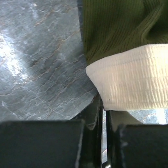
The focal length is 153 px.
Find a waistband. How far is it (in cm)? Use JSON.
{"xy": [163, 78], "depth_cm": 8.2}
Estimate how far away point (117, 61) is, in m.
0.095
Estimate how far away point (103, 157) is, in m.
0.066
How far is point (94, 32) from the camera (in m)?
0.124
